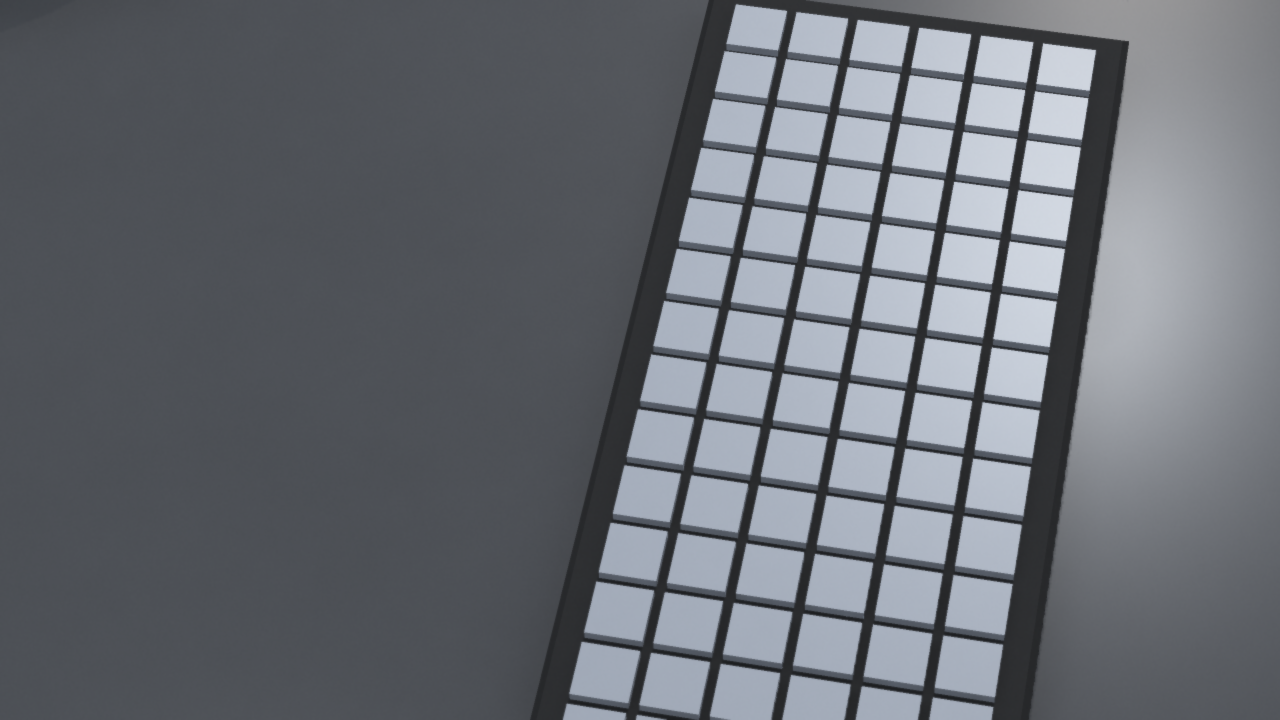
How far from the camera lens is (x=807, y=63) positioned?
94.9 centimetres

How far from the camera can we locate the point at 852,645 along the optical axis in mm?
835

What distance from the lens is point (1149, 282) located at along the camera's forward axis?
0.92m

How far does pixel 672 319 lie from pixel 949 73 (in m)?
0.12

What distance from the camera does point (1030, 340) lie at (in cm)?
88.8

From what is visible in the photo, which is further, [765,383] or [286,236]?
[286,236]

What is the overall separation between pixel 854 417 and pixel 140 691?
0.694 feet

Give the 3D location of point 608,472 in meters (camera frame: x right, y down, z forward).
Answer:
(-0.009, 0.031, 0.872)

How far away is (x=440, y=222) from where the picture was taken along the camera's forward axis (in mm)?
942

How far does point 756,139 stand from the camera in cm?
93.3

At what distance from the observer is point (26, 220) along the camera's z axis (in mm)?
948

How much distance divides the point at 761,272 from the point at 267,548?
6.41 inches

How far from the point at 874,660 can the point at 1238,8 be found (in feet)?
0.88

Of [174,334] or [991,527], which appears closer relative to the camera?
[991,527]

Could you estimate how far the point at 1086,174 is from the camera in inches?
36.40

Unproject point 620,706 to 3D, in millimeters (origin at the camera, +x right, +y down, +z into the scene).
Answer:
(-5, 92, 830)
